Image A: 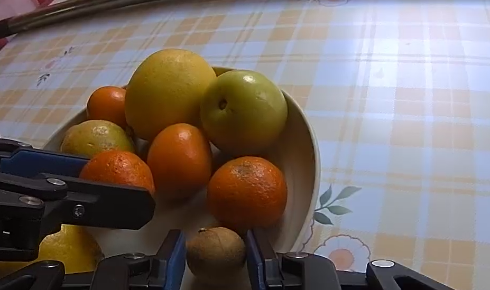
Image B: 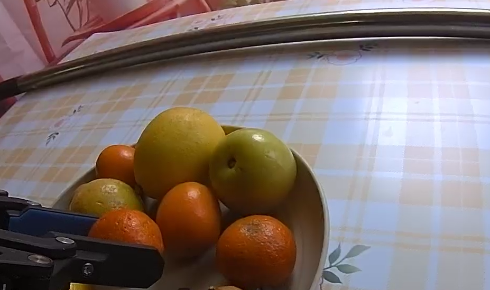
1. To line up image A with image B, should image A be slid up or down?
down
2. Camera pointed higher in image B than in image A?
yes
